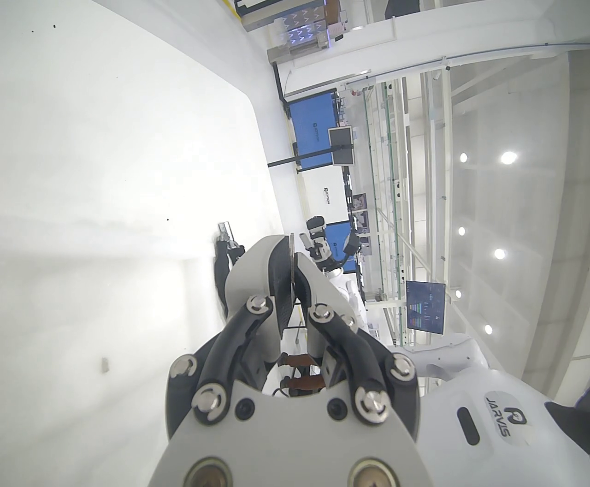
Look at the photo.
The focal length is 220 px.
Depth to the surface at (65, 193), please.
0.6 ft.
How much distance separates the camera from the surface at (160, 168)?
0.9 ft.
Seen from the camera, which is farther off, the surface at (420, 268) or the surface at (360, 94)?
The surface at (420, 268).
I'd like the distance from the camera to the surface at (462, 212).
13.9 ft.
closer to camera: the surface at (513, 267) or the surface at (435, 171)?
The surface at (513, 267).
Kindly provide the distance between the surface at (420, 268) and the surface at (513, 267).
6.2 ft.
